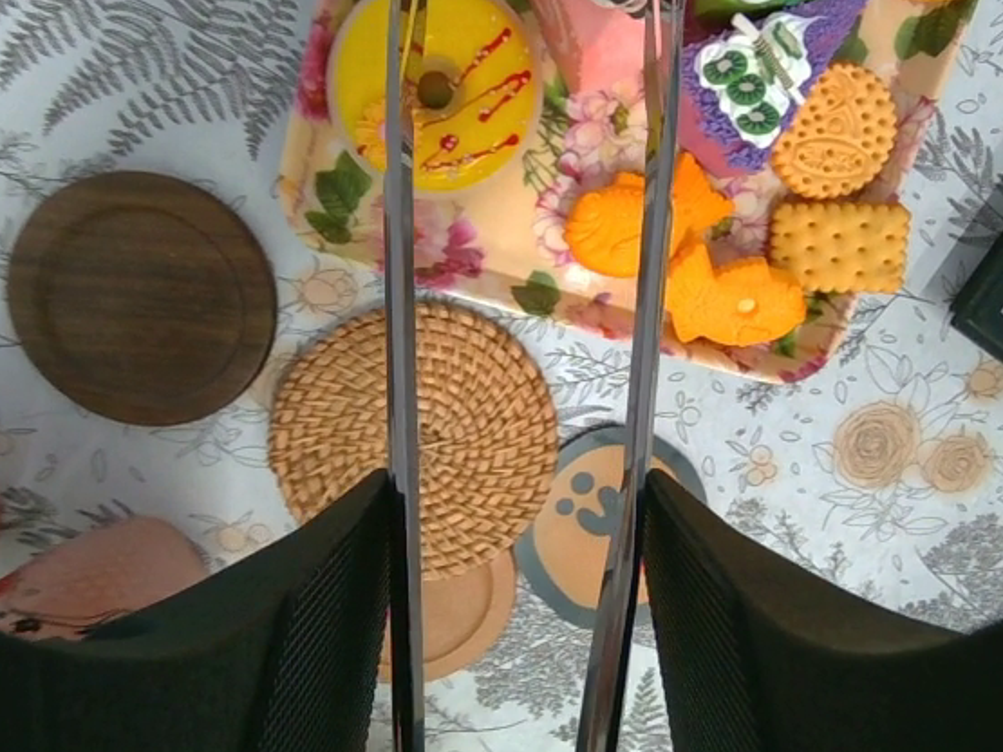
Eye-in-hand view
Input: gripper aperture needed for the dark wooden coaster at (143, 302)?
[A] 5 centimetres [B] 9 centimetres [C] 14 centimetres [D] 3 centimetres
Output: B
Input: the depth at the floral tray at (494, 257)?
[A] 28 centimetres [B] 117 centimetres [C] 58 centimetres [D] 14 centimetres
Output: A
